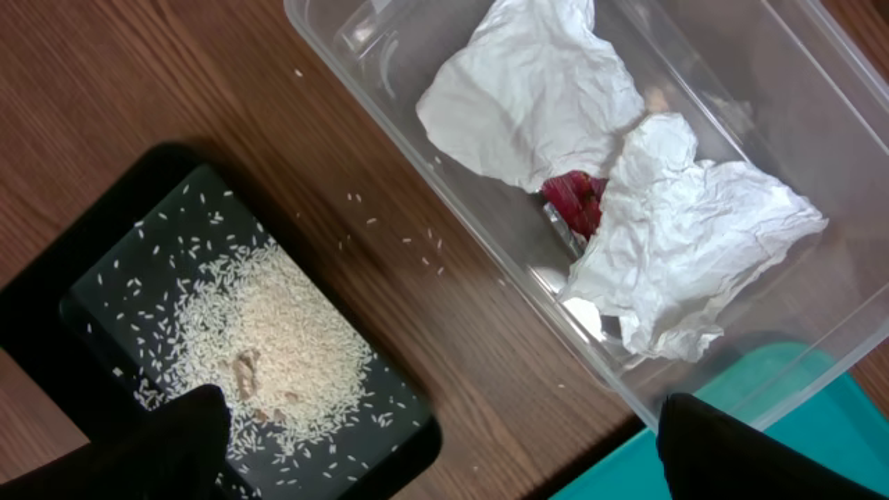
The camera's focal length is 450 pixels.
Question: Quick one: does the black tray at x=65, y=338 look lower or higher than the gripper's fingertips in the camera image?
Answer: higher

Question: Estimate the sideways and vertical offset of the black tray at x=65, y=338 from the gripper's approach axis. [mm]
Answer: left 280mm and down 130mm

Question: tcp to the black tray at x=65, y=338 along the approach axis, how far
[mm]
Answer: 197mm

